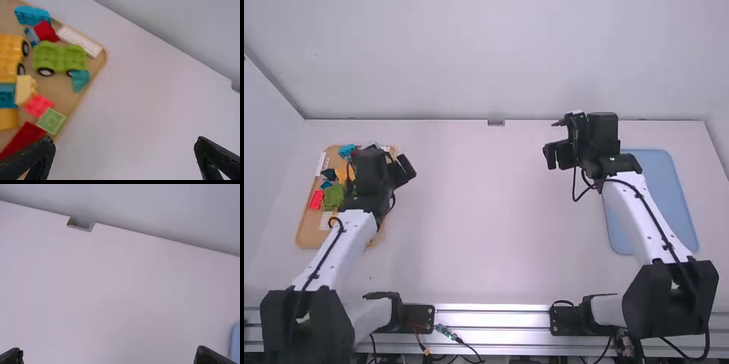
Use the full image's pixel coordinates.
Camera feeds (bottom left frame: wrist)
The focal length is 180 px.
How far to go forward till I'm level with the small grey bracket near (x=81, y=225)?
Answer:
Something like 0.394 m.
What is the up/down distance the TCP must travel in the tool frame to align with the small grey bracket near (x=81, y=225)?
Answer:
Moving 0.032 m up aligns it.
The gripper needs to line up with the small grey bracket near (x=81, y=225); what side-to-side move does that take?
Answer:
Around 0.068 m to the left.
